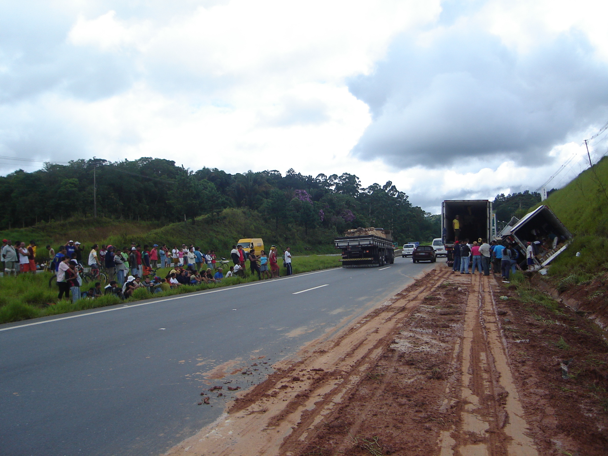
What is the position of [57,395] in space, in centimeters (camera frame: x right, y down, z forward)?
(-269, 183, 443)

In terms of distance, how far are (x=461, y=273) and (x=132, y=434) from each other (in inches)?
691

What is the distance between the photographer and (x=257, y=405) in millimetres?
4066

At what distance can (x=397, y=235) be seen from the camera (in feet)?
236

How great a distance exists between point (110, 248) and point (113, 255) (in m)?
0.40

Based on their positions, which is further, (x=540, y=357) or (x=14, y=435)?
(x=540, y=357)

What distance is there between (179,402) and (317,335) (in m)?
3.16

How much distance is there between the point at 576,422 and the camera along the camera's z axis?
3.58 meters

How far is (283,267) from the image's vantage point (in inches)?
942

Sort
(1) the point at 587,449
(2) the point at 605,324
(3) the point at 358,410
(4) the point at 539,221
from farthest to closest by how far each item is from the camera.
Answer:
1. (4) the point at 539,221
2. (2) the point at 605,324
3. (3) the point at 358,410
4. (1) the point at 587,449

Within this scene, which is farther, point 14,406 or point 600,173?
point 600,173

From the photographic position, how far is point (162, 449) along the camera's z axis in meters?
3.26

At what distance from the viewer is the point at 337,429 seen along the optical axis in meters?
3.49

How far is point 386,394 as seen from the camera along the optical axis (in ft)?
13.9

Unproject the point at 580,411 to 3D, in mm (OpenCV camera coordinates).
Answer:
(2604, 1727, 3822)

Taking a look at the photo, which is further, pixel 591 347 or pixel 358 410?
pixel 591 347

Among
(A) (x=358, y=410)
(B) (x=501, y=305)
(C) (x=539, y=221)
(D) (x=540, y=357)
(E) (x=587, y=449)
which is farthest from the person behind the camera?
(C) (x=539, y=221)

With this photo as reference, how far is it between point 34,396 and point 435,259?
2641 cm

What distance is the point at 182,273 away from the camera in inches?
605

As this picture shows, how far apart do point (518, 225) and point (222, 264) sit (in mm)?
15359

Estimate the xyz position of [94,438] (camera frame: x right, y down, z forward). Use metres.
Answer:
(-1.79, 1.80, 3.48)

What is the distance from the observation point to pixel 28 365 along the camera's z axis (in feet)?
18.1

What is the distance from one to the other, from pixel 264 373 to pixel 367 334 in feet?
8.06
